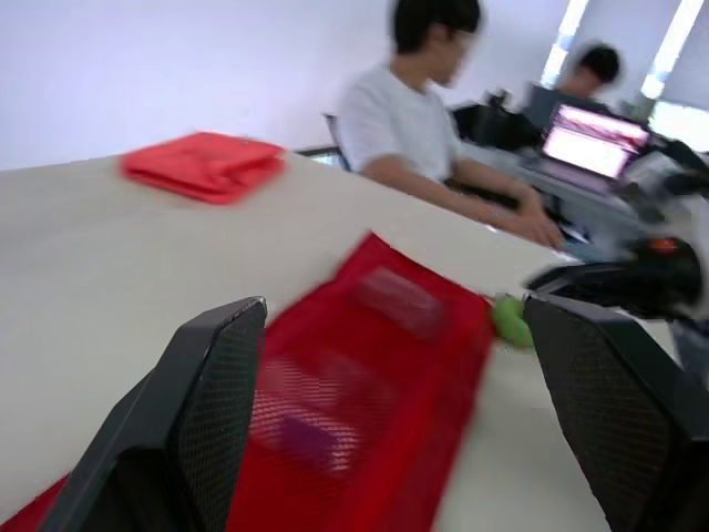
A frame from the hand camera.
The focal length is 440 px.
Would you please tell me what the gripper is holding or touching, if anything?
The gripper's fingers are wide apart and don't appear to be holding anything, though a red mesh bag lies between and beyond them.
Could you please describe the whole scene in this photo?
Two dark gripper fingers reach over a pale tabletop where a red mesh bag lies, with a small green object beside it and a folded red cloth-like item farther back. In the background, a person in a white T-shirt sits near the table, and another person is partly visible behind an open laptop. Part of a dark and light-coloured device, possibly another robot arm, can be seen on the right.
From the spot at (237, 333), how far is the point seen at (510, 321)?
15 inches
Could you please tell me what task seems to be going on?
Possibly handling a red mesh bag
